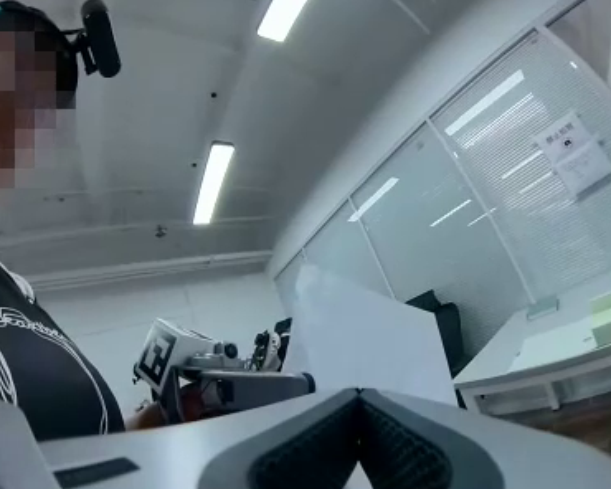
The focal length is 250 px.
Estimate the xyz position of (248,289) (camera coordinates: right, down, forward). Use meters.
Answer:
(-0.959, 0.739, 4.188)

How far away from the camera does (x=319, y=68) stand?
260.2cm

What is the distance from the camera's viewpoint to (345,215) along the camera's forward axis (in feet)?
9.01

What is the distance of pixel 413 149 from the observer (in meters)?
1.98

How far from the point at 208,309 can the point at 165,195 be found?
1.80 meters

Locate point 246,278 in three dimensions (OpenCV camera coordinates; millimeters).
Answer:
(-1005, 562, 4308)

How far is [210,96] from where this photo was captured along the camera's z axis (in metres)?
2.74

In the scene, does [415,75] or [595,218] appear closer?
[595,218]

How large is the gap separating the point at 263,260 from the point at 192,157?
1.96m

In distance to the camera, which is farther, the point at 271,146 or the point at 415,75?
the point at 271,146

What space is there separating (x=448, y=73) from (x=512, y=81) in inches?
21.92

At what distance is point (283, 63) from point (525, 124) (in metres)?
2.40

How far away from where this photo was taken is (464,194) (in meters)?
1.60

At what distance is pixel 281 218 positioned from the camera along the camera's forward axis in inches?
156.51

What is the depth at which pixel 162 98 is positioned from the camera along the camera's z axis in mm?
2568

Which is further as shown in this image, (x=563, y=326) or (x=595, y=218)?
(x=595, y=218)

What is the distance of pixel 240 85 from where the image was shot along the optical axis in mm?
2559

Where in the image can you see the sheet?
[359, 337]
